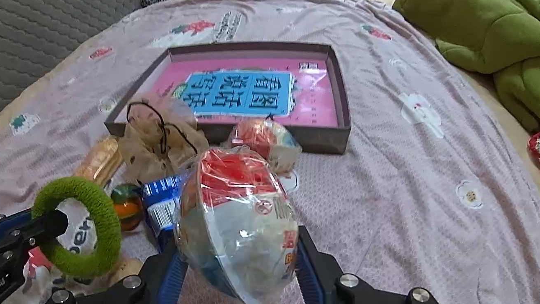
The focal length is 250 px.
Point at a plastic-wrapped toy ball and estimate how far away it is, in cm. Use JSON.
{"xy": [235, 228], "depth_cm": 8.2}
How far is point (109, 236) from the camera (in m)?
0.14
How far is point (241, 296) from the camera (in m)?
0.08
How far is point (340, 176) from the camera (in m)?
0.23
